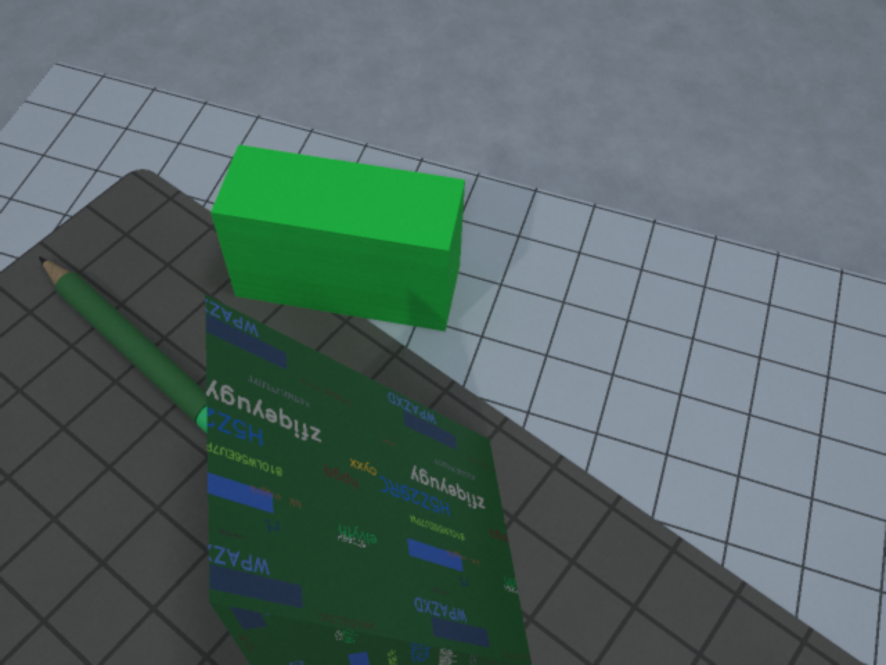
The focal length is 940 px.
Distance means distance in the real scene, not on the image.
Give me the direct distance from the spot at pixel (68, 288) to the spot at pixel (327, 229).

125 mm

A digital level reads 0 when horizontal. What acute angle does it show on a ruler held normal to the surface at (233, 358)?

37 degrees

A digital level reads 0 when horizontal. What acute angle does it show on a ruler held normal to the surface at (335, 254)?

0 degrees

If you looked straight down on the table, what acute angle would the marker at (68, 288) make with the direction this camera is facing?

49 degrees

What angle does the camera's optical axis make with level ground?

58 degrees

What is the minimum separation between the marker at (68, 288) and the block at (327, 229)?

42 mm

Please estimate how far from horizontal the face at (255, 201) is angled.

0 degrees

